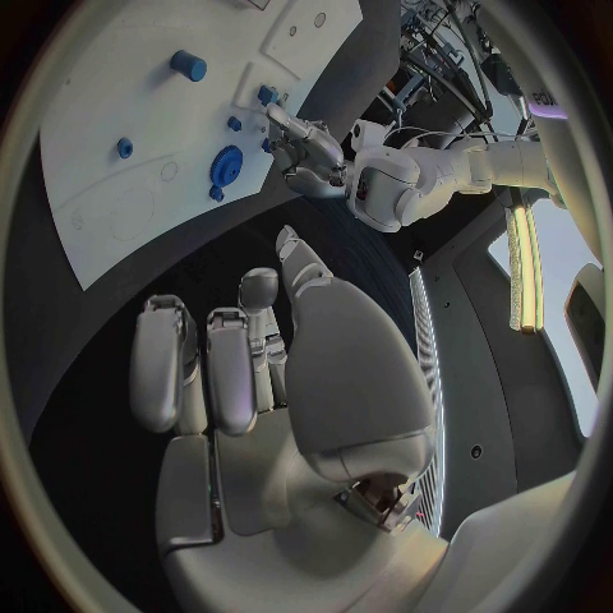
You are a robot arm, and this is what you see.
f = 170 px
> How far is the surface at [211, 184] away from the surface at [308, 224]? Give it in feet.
3.6 ft
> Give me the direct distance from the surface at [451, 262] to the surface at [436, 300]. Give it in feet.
2.1 ft
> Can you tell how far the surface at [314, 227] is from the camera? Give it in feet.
4.2 ft
